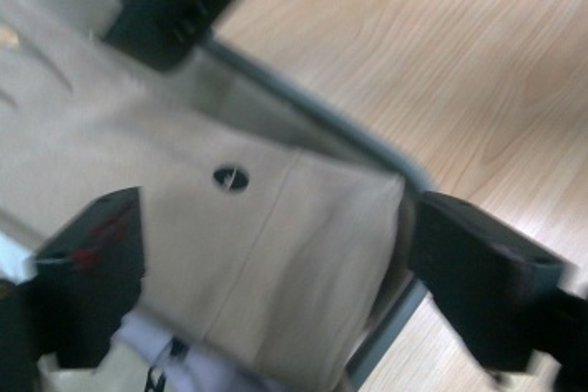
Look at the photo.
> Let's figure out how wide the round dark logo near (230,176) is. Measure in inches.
0.5
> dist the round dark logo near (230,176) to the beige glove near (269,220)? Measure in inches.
1.0
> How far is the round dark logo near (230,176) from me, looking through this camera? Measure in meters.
0.148
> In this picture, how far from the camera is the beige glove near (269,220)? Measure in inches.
5.5
